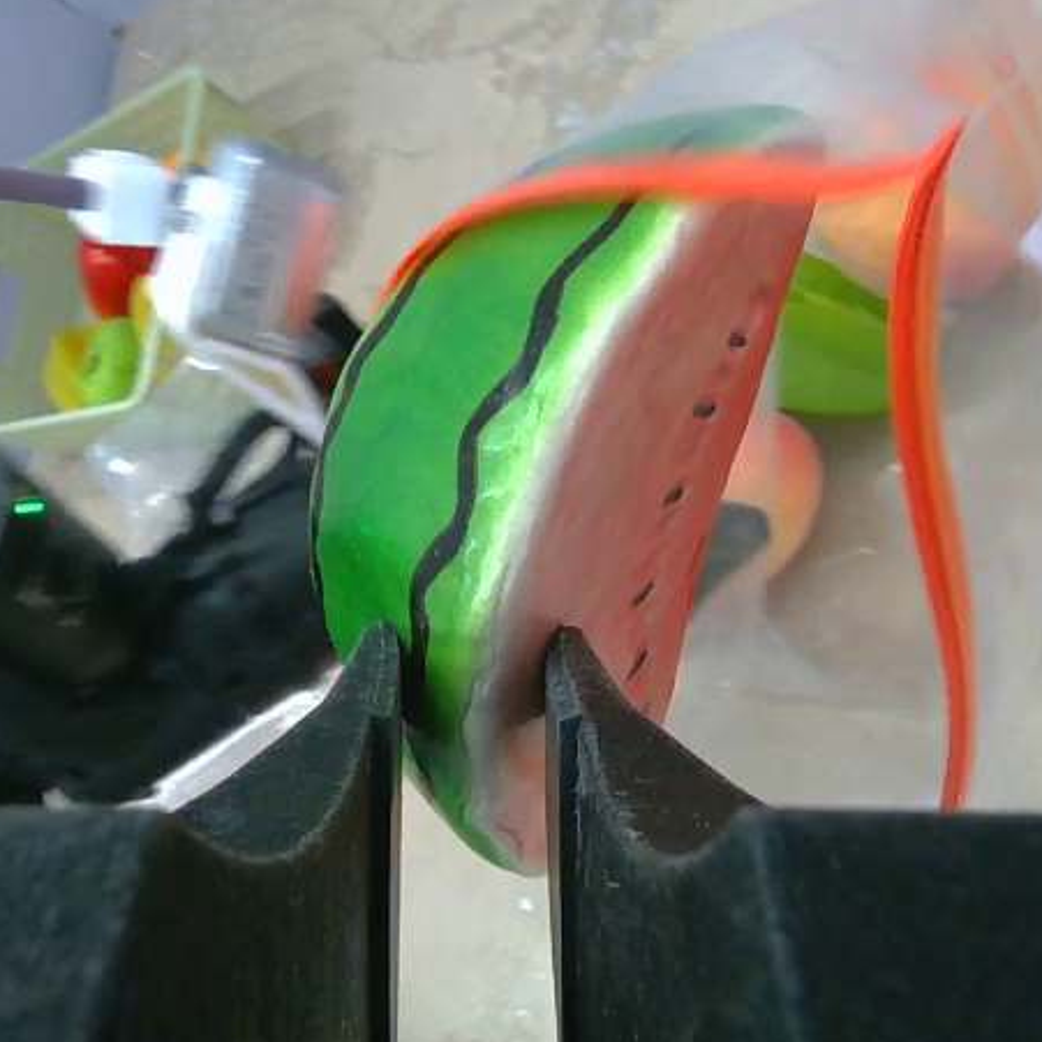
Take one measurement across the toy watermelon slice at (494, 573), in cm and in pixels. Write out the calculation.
Real size: about 9.0 cm
Endpoints: (430, 796), (602, 203)
Size in the image = sqrt((602 - 430)^2 + (796 - 203)^2) = 617 px
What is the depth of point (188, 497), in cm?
25.9
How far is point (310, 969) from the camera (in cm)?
6.3
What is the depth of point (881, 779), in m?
0.30
